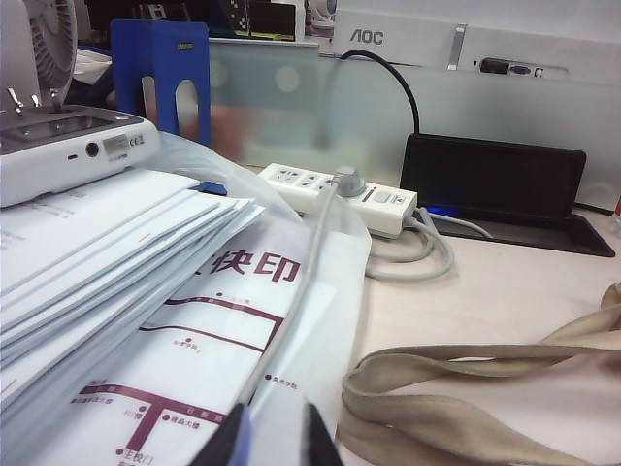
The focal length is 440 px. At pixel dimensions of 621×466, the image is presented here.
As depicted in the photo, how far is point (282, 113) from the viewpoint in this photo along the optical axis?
2.112 ft

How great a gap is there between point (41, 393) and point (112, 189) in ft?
0.63

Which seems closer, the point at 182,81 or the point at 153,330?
the point at 153,330

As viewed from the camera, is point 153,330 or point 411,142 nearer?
point 153,330

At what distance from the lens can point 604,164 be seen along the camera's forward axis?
60.1 centimetres

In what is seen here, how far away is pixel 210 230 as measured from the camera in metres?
0.35

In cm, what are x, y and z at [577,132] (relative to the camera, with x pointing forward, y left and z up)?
(58.7, -34.3, 13.5)

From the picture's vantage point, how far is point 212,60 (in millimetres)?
622

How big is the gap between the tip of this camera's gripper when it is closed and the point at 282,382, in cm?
19.5

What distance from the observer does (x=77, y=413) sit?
24.0cm

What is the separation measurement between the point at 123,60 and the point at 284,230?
10.79 inches

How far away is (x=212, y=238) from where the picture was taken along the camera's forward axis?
36.2 centimetres

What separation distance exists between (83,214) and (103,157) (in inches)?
2.64

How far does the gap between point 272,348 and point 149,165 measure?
0.816ft

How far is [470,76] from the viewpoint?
0.58 meters

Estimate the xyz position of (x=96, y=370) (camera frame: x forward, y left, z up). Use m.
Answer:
(0.264, 0.132, -0.081)

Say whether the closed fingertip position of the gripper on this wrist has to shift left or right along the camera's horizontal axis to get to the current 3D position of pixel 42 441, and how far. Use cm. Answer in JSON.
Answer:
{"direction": "left", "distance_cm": 13.1}

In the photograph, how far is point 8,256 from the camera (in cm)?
28.2

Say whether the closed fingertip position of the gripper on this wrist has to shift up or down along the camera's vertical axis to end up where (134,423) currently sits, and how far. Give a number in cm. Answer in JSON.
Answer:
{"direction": "down", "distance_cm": 6.4}

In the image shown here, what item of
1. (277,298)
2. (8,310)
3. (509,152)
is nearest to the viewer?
(8,310)

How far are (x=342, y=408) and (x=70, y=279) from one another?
184mm

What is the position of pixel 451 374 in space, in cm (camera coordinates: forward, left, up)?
(32.6, -9.8, -10.3)

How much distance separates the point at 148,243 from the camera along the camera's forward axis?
0.31m

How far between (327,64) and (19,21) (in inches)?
14.07

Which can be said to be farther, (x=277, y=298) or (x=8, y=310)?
(x=277, y=298)

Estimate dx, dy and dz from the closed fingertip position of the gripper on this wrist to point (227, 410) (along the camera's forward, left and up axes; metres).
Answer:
(0.160, 0.043, -0.063)

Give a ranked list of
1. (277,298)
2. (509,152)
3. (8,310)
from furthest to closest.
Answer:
1. (509,152)
2. (277,298)
3. (8,310)
